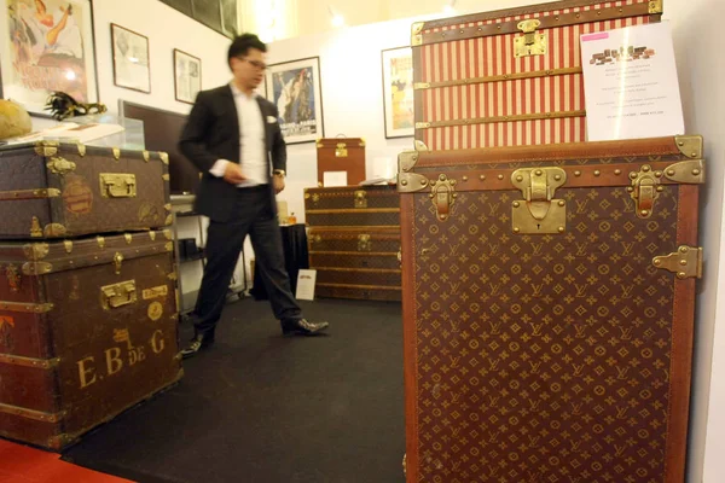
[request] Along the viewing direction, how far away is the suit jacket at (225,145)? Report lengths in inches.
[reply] About 102.6 inches.
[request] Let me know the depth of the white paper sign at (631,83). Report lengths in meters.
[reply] It's about 1.359 meters away.
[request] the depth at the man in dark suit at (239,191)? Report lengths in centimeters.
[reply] Its depth is about 260.8 centimeters.
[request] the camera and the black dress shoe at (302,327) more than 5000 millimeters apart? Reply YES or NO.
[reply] NO
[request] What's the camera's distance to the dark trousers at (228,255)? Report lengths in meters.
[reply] 2.608 meters or so.
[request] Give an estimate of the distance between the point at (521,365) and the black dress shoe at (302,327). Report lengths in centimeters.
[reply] 170.3 centimeters
